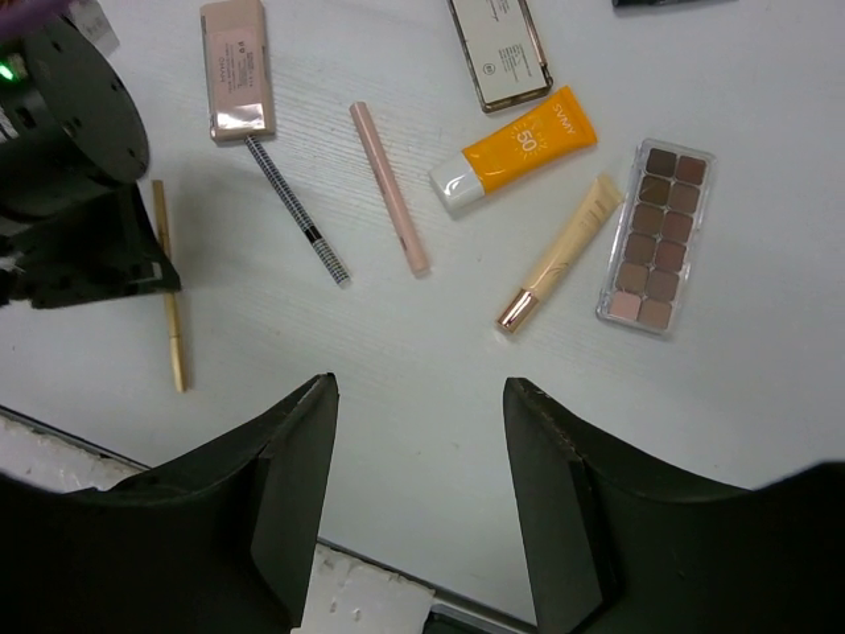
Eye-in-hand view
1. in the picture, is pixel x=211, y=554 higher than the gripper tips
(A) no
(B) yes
(A) no
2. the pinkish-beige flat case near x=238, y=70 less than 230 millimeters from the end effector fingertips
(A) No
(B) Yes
(A) No
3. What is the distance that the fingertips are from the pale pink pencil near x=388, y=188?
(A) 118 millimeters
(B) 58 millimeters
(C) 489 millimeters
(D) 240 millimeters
(D) 240 millimeters
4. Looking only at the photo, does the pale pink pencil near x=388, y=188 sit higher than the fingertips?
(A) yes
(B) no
(A) yes
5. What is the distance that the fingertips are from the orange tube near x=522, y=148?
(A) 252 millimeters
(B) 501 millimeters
(A) 252 millimeters
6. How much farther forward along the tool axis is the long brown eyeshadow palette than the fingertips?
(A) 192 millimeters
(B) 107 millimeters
(A) 192 millimeters
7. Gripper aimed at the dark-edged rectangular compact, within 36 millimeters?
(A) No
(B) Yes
(A) No
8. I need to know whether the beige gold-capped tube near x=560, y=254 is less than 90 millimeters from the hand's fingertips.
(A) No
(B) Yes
(A) No
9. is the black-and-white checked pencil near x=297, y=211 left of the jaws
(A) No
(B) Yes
(B) Yes
